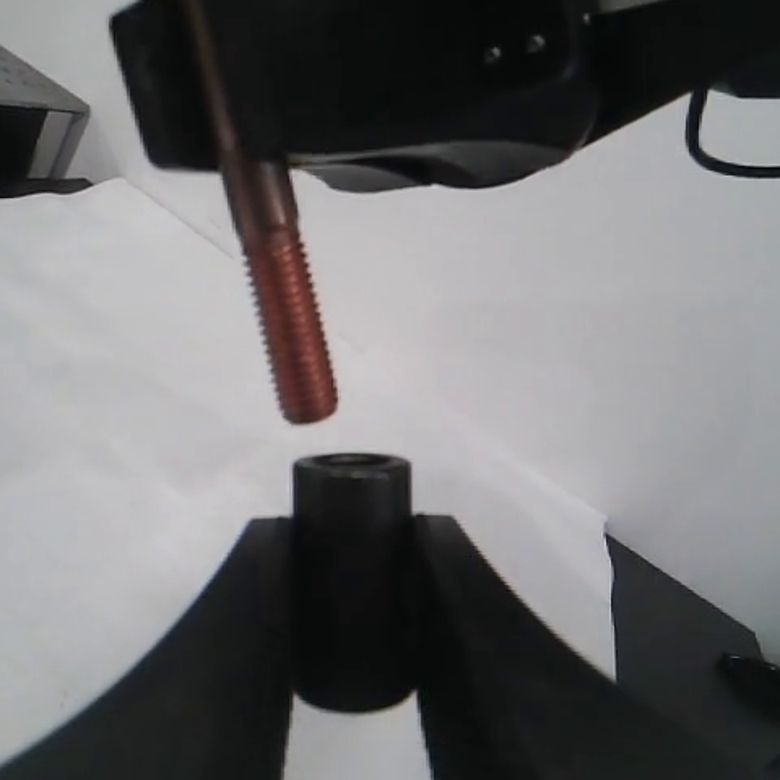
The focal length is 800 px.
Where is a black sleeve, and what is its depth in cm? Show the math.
Position in the image: (353, 585)
Opposite edges: (353, 453), (357, 712)
Span in pixels = √((357 − 353)² + (712 − 453)²) = 259 px
Real span ≈ 3.5 cm
Depth = focal length × real span ÷ span in pixels = 800 × 3.5 ÷ 259 = 10.8 cm
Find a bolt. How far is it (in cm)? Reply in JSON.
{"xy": [290, 307], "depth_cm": 11.1}
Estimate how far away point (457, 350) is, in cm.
76.4
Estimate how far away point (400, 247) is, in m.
0.755
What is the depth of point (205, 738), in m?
0.065
